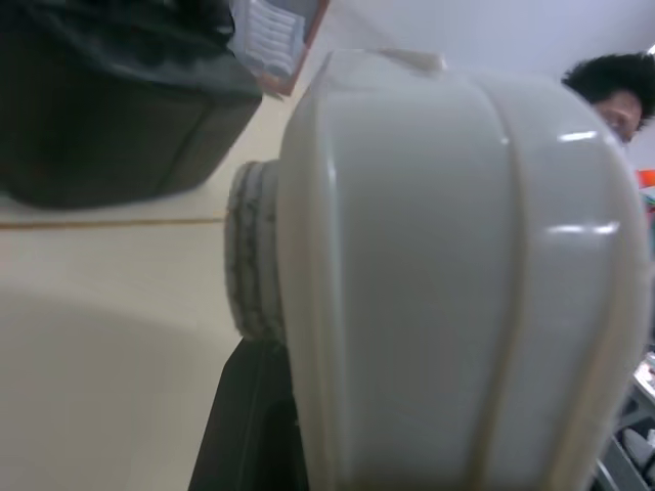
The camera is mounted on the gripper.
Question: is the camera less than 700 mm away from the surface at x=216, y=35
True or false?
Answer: True.

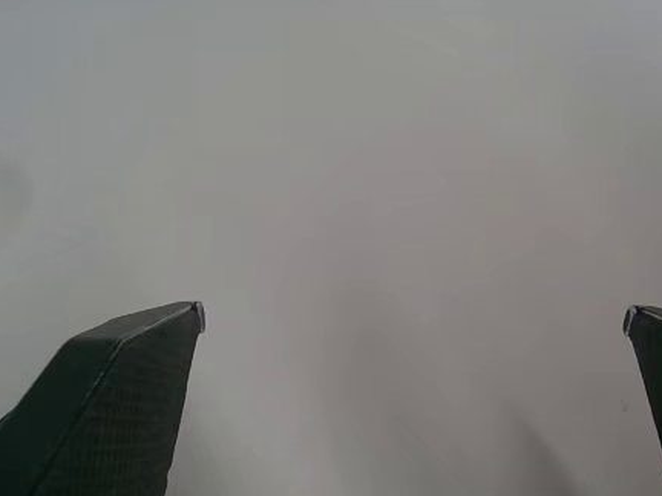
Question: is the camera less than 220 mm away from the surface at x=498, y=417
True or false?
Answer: True.

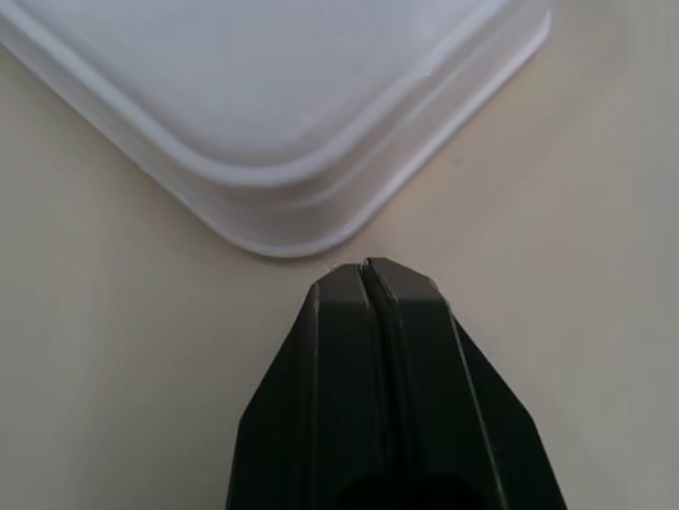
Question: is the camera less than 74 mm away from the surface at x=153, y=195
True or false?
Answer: False.

